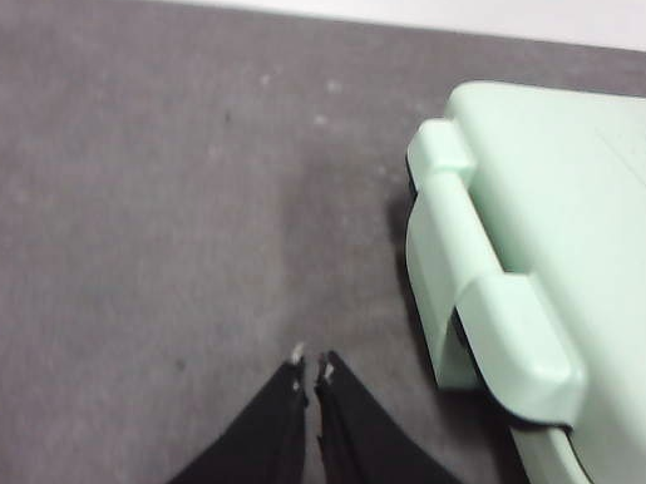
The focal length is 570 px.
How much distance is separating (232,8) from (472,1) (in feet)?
0.928

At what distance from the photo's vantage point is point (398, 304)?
30.8 cm

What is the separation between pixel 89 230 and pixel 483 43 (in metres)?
0.534

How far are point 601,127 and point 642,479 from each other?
205 millimetres

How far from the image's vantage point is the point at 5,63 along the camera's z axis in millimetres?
470

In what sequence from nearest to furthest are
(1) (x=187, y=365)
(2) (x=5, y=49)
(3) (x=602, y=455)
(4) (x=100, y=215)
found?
(3) (x=602, y=455) < (1) (x=187, y=365) < (4) (x=100, y=215) < (2) (x=5, y=49)

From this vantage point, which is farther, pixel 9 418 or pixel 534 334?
pixel 9 418

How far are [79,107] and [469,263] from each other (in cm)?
33.4

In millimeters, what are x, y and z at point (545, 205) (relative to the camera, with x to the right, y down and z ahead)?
(93, -16, 242)

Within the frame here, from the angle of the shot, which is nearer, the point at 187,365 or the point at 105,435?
the point at 105,435

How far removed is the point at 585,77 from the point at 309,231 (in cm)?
44.2

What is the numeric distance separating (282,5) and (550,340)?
1.898ft

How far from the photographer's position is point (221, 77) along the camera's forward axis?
509 mm

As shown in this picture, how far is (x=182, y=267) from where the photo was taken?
306 millimetres

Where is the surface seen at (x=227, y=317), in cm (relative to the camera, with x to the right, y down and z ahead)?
(-4.7, 3.8, 28.3)

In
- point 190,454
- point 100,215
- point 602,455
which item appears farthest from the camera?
point 100,215

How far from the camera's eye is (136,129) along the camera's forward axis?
415mm

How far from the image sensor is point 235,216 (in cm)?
34.9

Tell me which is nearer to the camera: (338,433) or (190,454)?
(338,433)

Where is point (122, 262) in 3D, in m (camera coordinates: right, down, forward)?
(-0.107, 0.011, 0.303)

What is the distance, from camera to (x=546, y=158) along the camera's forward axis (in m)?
0.274

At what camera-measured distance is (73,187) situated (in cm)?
34.9

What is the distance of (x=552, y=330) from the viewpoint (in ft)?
0.638
